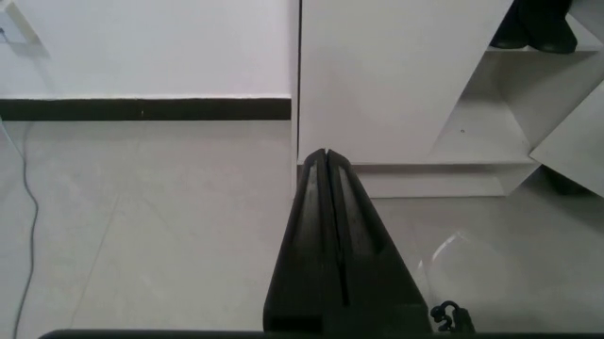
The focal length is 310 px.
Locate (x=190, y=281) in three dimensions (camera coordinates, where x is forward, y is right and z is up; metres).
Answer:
(0.571, -0.204, -0.198)

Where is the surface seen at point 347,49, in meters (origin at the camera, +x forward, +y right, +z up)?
(0.382, 0.059, 0.155)

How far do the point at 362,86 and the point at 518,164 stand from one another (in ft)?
1.356

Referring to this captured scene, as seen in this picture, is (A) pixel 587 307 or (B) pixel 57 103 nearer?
(A) pixel 587 307

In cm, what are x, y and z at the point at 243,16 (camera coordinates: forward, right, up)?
(59.8, -11.0, 30.8)

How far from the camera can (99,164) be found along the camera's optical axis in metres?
0.706

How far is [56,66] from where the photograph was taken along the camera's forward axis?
26.11 inches

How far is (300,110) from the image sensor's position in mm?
459

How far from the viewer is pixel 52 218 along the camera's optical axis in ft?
2.079

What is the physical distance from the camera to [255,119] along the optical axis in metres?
0.785

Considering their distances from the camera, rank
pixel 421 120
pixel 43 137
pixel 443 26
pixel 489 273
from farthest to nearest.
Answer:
1. pixel 43 137
2. pixel 489 273
3. pixel 421 120
4. pixel 443 26

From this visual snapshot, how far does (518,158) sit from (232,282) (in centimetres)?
58.5

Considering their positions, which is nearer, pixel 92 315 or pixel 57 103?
pixel 92 315

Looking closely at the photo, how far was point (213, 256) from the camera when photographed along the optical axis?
1.960 feet

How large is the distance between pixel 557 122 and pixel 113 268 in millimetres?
836

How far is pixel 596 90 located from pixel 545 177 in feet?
1.123

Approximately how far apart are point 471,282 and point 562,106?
0.348 m

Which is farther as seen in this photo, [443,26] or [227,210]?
[227,210]

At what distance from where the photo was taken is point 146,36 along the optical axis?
62.1 centimetres

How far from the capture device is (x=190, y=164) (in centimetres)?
71.2

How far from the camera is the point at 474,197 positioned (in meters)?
0.697

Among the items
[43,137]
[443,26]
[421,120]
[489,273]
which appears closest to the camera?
[443,26]

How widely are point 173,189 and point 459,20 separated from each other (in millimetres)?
602
